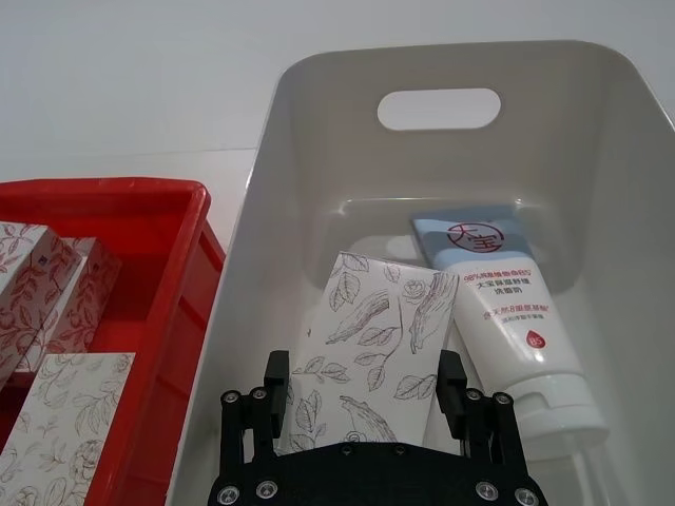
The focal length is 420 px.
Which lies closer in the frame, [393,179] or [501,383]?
[501,383]

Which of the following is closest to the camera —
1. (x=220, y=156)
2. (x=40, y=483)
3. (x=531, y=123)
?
(x=40, y=483)

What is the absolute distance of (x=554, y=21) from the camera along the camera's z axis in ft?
1.54

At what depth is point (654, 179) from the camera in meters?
0.21

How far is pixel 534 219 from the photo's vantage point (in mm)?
310

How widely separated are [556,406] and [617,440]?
0.212 feet

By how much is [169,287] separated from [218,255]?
0.06 meters

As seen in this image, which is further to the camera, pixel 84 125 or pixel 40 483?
pixel 84 125

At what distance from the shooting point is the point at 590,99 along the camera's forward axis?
0.25 m

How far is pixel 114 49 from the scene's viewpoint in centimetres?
53.2

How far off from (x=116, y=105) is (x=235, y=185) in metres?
0.21

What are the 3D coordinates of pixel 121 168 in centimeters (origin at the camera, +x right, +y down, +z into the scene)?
(-22.0, -8.8, 41.5)

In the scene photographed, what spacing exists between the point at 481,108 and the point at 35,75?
54.3cm

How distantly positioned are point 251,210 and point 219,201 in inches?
7.19

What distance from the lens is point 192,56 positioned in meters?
0.50

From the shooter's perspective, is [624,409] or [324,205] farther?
[324,205]

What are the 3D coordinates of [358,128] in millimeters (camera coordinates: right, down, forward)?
(13, -89, 290)

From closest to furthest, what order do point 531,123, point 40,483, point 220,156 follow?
point 40,483, point 531,123, point 220,156

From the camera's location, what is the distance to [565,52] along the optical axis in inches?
9.47

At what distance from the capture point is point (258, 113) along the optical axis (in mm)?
425

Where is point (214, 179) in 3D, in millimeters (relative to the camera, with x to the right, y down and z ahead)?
(-116, -71, 385)

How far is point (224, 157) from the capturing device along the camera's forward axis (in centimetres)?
39.9

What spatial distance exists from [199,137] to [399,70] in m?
0.24
